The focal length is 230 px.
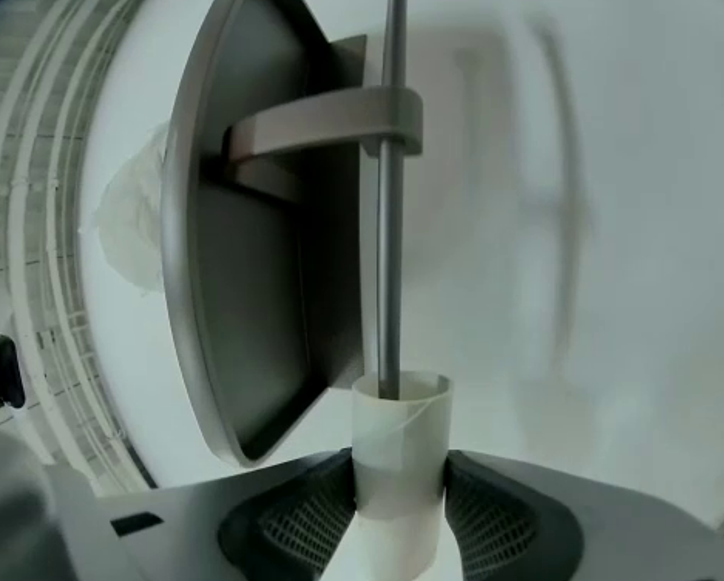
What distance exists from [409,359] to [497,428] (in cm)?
9.5

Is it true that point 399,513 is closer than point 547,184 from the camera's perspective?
Yes

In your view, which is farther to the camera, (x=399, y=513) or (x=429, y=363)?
(x=429, y=363)

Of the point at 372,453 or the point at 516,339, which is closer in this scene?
the point at 372,453

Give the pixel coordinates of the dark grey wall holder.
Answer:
(247,229)

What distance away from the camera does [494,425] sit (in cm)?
14.8

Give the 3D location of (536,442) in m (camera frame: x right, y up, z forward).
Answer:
(0.144, -0.123, 0.134)

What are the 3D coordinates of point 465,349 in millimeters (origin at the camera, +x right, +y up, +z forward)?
(77, -43, 159)

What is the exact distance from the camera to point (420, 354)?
0.171 meters

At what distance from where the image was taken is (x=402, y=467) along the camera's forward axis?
0.064 m

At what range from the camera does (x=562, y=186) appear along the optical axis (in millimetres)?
128

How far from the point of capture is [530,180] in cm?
13.7

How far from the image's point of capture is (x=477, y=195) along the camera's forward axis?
0.499ft

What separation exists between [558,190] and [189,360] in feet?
0.816

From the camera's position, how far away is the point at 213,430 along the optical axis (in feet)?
0.308

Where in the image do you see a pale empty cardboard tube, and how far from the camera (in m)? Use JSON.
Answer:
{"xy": [403, 472], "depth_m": 0.064}

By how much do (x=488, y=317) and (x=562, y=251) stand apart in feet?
0.244

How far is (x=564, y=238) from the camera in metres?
0.131

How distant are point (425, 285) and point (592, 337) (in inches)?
5.38
